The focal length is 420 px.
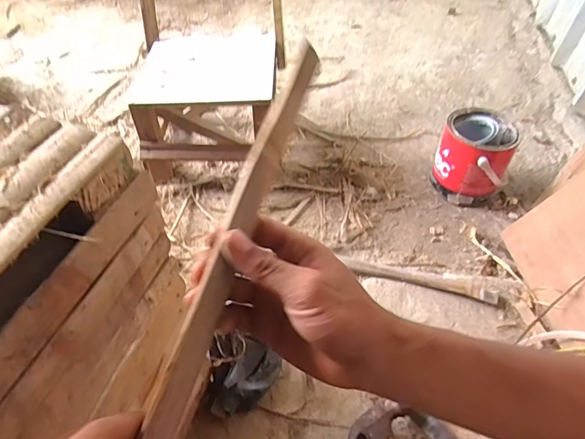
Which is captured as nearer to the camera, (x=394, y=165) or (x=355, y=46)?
(x=394, y=165)

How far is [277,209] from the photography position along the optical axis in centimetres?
93.3

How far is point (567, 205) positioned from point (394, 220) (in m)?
0.315

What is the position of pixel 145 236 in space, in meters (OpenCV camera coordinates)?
(-0.121, 0.014, 0.348)

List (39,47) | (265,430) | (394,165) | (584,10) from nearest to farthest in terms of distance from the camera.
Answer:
(265,430) < (394,165) < (584,10) < (39,47)

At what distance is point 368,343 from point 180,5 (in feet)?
5.531

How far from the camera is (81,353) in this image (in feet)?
1.011

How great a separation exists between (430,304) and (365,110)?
2.080ft

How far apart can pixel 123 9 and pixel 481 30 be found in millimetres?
1293

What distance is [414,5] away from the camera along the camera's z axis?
1.626 meters

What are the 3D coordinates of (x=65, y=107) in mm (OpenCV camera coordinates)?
(-627, -310, 1171)

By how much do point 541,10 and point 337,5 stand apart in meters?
0.738

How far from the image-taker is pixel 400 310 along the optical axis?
74.4 cm

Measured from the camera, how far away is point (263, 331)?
29.8 centimetres

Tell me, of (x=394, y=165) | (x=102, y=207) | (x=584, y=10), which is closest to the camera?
(x=102, y=207)

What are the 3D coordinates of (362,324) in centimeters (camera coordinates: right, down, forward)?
(4.1, 6.2, 24.9)

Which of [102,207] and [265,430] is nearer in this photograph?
[102,207]

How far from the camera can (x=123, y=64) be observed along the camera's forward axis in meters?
1.306

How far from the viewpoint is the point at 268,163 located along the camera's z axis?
0.283m

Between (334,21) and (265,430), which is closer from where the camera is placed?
(265,430)

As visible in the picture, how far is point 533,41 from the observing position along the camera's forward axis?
1477mm

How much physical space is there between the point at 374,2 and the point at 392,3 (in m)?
0.071

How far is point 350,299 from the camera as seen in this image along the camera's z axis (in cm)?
25.2
